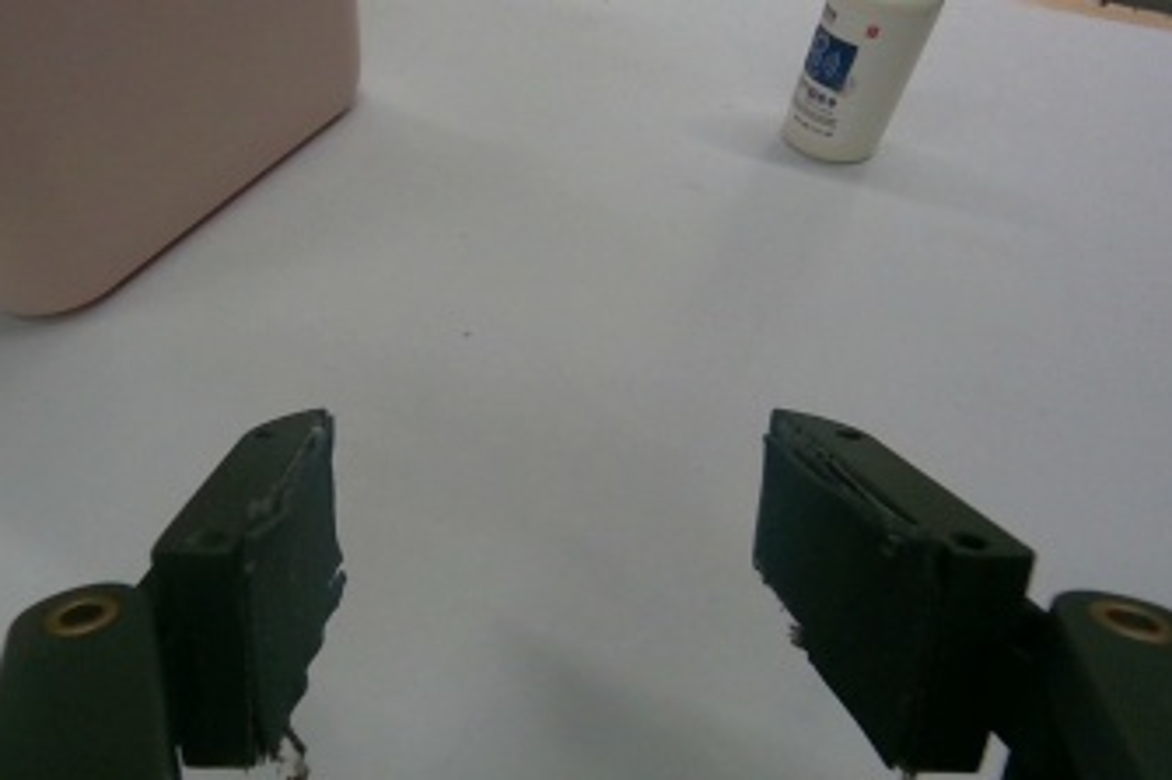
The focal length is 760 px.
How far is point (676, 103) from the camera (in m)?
0.269
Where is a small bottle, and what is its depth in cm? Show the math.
Location: (865, 75)
Endpoints: (810, 52), (901, 88)
Apparent span = sqrt((901 - 810)^2 + (88 - 52)^2) = 98 px
Real span ≈ 2.9 cm
Distance from the camera = focal length * real span / apparent span = 760 * 2.9 / 98 = 22.5 cm
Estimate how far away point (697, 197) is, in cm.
23.4
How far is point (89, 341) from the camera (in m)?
0.190
